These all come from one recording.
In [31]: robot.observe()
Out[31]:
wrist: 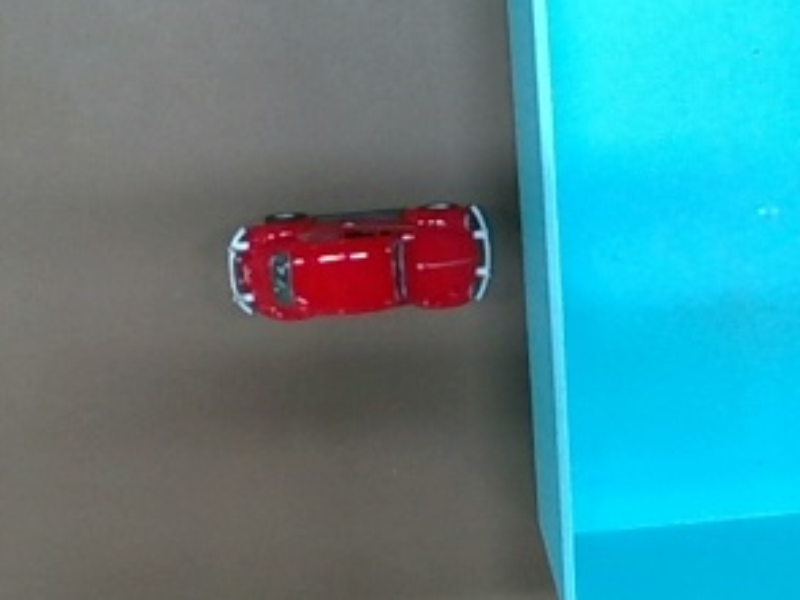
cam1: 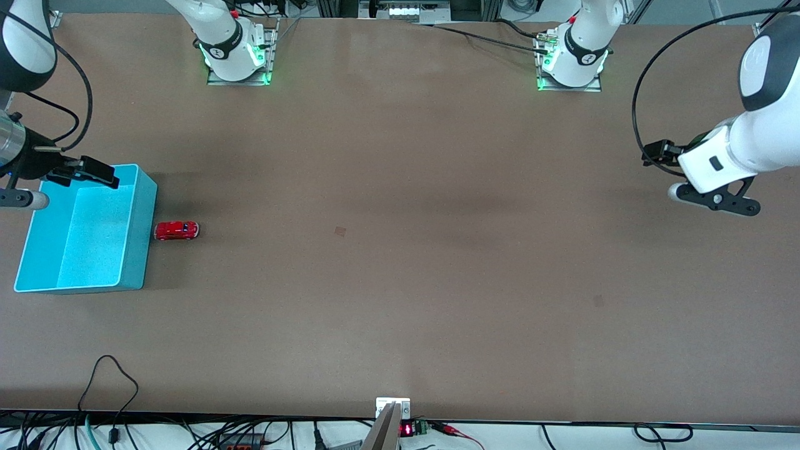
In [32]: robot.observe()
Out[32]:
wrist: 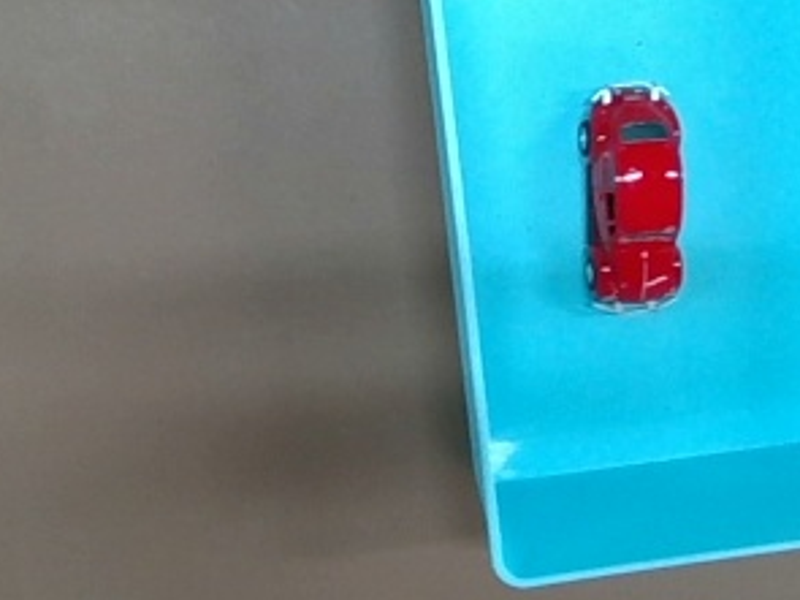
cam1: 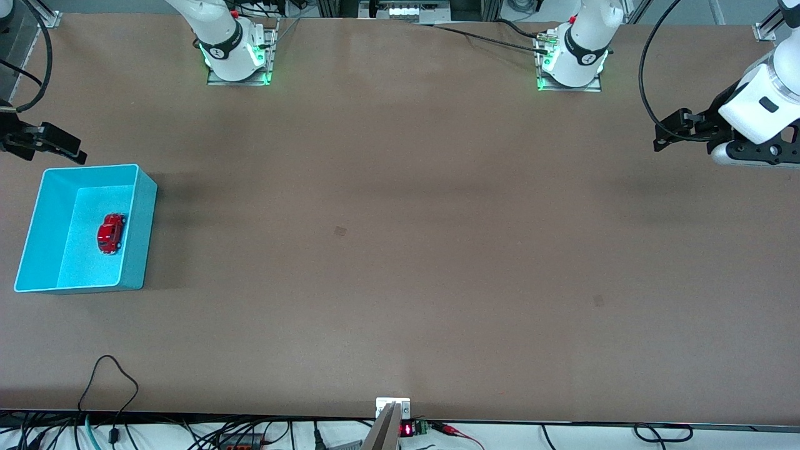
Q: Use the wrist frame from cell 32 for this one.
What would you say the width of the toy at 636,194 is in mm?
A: 44 millimeters
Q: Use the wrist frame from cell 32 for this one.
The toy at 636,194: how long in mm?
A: 107 millimeters
